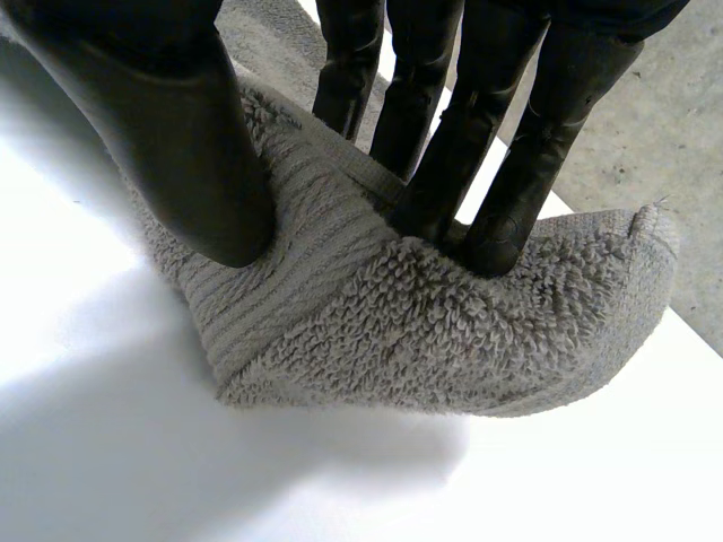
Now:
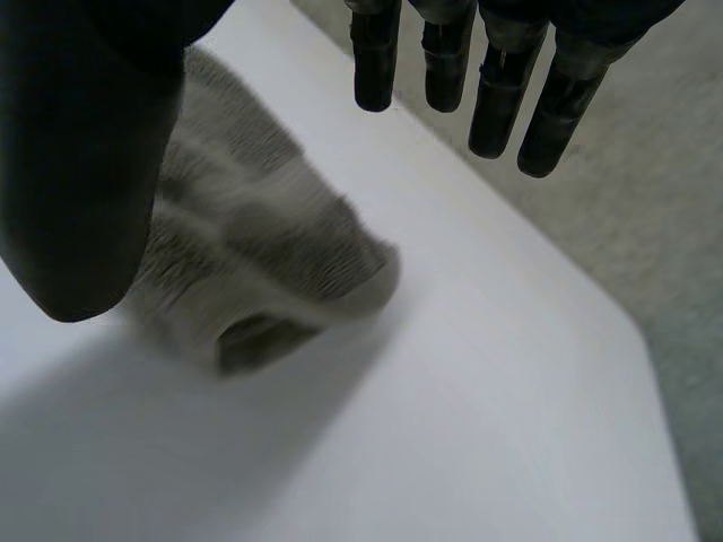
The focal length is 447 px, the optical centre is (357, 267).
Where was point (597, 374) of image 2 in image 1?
out of view
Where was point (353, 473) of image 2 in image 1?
out of view
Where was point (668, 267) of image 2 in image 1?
out of view
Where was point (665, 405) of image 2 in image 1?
out of view
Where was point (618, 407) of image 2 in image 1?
out of view
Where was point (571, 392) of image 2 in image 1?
out of view
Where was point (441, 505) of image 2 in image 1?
out of view
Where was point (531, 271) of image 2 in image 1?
out of view
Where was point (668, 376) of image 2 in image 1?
out of view
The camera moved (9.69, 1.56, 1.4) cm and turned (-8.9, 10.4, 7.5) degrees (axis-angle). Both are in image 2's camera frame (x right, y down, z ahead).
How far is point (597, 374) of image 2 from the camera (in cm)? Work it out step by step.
Match in image 1: out of view, so can't triangulate
Estimated depth: about 41.3 cm
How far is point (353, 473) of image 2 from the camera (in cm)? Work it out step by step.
Match in image 1: out of view, so can't triangulate
Estimated depth: about 19.2 cm
